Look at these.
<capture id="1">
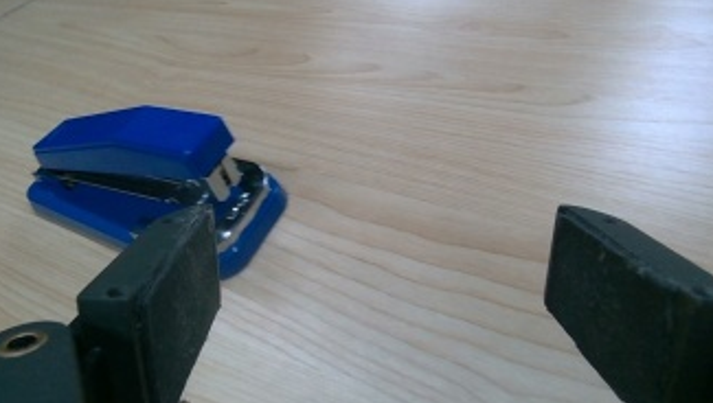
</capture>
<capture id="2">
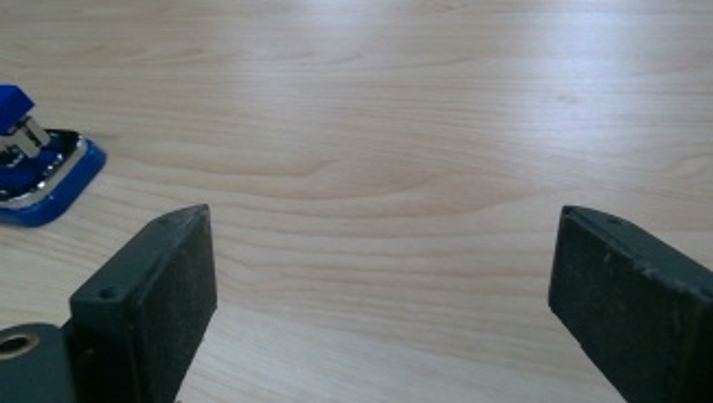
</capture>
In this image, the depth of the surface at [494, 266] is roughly 17.5 centimeters.
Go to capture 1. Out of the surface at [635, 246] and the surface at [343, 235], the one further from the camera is the surface at [343, 235].
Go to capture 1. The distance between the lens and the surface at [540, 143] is 22.2 centimeters.
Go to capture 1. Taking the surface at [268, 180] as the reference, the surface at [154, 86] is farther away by 10.3 centimeters.
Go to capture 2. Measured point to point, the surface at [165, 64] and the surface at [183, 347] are 28.9 centimeters apart.
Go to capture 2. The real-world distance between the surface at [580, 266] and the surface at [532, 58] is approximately 19.8 centimeters.
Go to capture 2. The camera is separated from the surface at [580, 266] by 9.2 centimeters.
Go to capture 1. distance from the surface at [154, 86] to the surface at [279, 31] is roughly 9.4 centimeters
